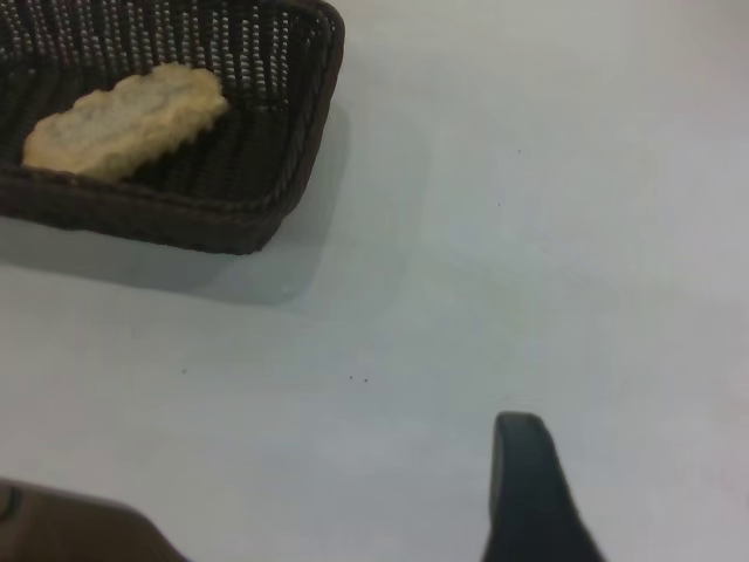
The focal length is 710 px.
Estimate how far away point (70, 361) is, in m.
0.46
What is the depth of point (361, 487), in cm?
42.7
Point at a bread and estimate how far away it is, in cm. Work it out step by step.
Position in the image: (122, 117)
Opposite edges: (105, 92), (141, 164)
Span in pixels = √((141 − 105)² + (164 − 92)²) = 80 px
Physical span ≈ 6.1 cm
Distance from the camera = focal length × physical span / span in pixels = 710 × 6.1 / 80 = 54.1 cm
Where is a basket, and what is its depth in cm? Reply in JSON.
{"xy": [293, 142], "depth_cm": 43.8}
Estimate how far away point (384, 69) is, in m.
0.61
